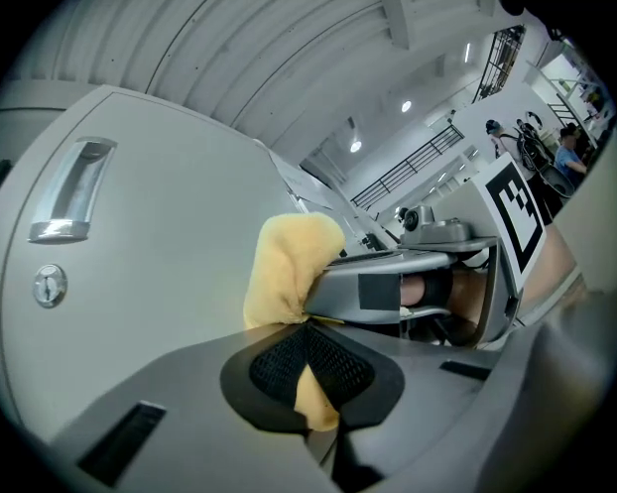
> Tell me how far into the scene pixel 381,142 sits, measured from the camera.
That's 542.6 centimetres.
> How far apart, point to point, are pixel 386,146 and pixel 309,299?
That's roughly 767.9 centimetres.
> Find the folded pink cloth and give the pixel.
I can't find the folded pink cloth in this picture.
> Find the cloth. Give the pixel, then the depth in cm.
287,268, 7.5 centimetres
